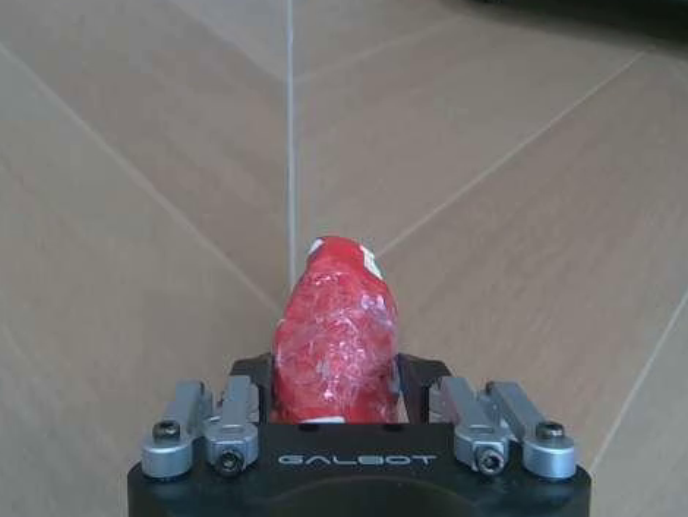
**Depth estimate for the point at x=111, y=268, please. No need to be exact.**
259 millimetres.

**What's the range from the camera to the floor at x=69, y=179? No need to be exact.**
285 millimetres.

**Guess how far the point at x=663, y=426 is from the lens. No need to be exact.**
286 millimetres.

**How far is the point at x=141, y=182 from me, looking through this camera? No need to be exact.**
297 millimetres.

